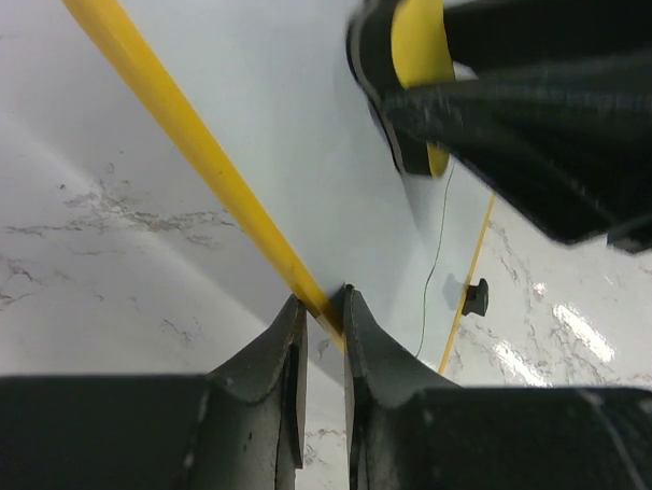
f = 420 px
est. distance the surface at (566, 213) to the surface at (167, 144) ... 21.1 cm
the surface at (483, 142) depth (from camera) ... 13.1 cm
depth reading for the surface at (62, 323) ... 20.2 cm
